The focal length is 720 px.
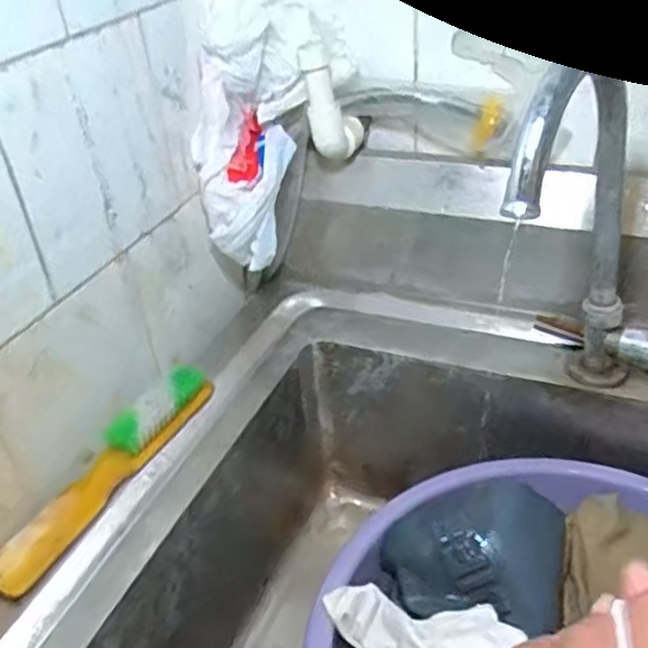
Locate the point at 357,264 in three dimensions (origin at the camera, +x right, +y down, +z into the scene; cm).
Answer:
(3.3, -5.8, 70.0)

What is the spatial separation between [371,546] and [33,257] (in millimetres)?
309

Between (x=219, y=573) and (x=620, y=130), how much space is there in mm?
439

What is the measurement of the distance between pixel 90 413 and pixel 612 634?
377 mm

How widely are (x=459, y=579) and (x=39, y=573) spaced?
276 mm

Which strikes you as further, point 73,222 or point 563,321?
point 563,321

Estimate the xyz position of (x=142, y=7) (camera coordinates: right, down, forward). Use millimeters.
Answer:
(-131, -228, 514)

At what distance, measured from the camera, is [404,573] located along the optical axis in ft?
1.718

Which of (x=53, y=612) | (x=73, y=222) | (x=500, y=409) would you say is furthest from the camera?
(x=500, y=409)

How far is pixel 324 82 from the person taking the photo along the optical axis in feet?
1.890

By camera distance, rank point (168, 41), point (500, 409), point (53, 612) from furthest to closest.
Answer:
1. point (500, 409)
2. point (168, 41)
3. point (53, 612)

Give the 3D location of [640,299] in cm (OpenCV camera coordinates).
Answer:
(25.7, -2.0, 58.3)

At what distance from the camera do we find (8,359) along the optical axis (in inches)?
17.95

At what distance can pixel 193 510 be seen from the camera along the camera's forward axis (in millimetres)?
508

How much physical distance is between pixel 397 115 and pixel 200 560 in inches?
15.76

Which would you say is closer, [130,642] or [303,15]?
[130,642]

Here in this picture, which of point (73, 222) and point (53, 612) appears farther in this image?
point (73, 222)

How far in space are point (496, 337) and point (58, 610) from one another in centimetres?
40.0

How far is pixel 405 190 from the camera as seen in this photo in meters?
0.636

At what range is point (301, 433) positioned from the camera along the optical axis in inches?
26.52

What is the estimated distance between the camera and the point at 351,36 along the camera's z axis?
601 millimetres

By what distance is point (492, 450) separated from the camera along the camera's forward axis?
2.040 ft

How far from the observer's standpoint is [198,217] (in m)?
0.613
